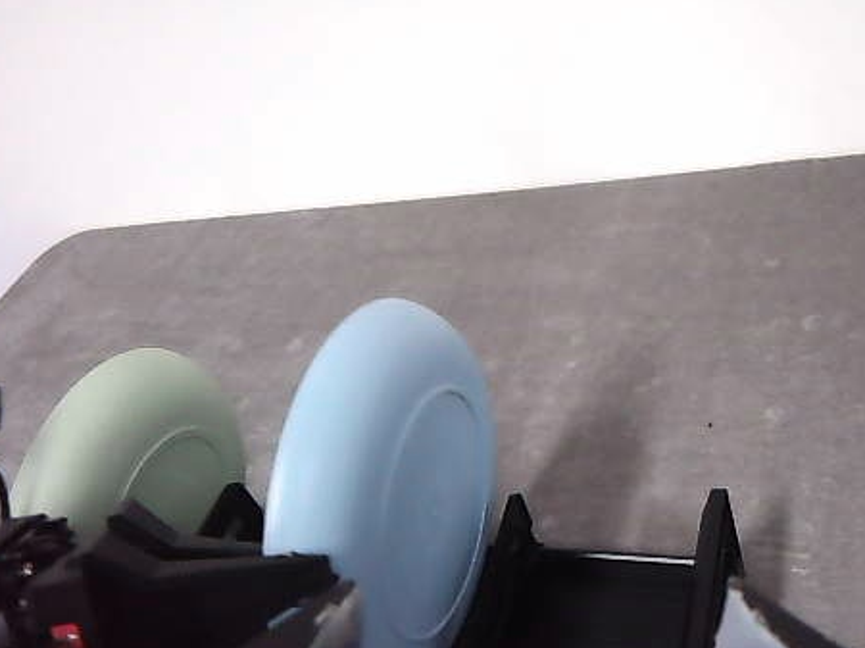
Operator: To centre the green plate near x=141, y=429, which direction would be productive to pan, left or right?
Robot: Left.
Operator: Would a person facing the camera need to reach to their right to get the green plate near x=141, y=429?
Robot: Yes.
